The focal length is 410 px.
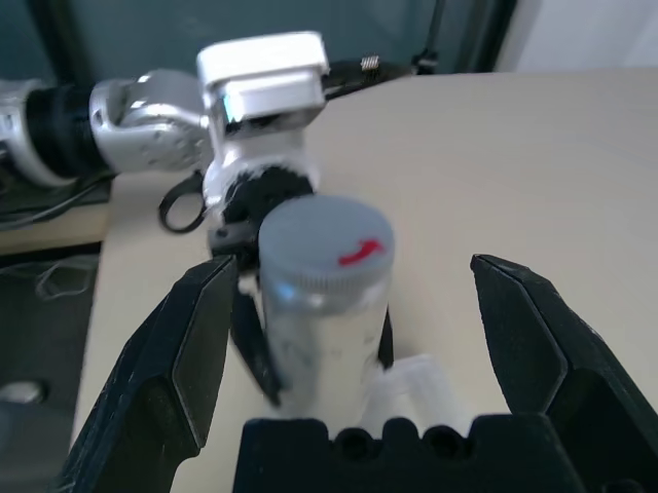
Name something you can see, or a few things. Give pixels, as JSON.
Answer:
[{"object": "capped bottle", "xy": [324, 299]}]

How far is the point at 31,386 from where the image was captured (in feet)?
2.989

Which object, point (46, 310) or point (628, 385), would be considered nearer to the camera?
point (628, 385)

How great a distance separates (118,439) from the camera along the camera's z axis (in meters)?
0.068

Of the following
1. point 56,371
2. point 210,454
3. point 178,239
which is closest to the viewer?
point 210,454

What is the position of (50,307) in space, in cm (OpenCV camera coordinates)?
(-71.1, 16.0, 106.2)

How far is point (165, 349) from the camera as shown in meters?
0.082

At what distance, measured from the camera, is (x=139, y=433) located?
74 millimetres

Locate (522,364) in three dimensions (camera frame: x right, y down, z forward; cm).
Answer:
(4.5, 2.6, 8.9)

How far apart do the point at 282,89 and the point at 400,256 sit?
0.841 feet

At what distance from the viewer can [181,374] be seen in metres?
0.081

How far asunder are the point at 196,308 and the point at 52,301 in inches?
47.48

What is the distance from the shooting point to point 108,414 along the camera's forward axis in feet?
0.233

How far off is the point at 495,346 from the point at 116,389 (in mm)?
88

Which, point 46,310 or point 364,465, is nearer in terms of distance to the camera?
point 364,465

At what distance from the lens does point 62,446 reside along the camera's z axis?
489mm

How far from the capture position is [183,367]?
0.082 meters

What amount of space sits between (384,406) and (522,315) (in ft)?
0.757
